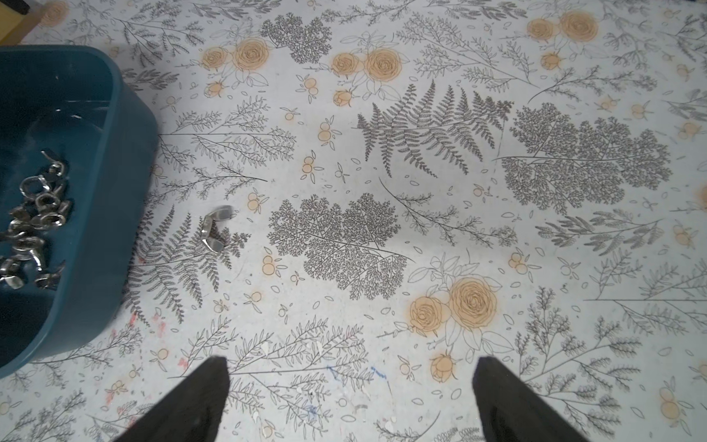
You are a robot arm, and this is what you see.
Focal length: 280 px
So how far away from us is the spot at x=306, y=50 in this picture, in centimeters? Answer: 30.1 centimeters
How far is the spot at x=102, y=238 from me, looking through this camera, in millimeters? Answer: 211 millimeters
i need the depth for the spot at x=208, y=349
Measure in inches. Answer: 9.2 inches
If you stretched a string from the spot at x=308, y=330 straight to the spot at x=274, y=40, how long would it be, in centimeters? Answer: 28.8 centimeters
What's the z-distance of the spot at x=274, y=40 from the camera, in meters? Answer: 0.306 meters
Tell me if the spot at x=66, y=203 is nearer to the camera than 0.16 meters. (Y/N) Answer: N
